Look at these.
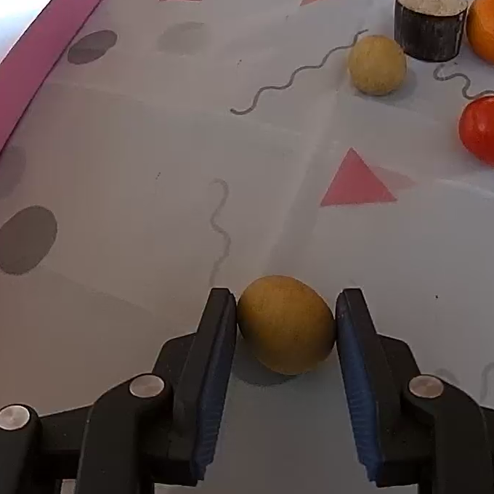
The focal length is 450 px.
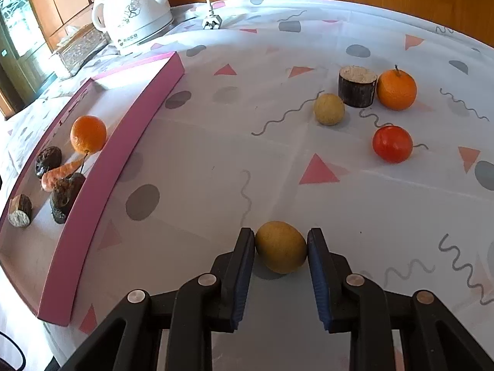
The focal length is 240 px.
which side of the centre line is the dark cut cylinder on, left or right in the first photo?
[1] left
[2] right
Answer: 2
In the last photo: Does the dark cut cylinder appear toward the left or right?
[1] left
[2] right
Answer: 2
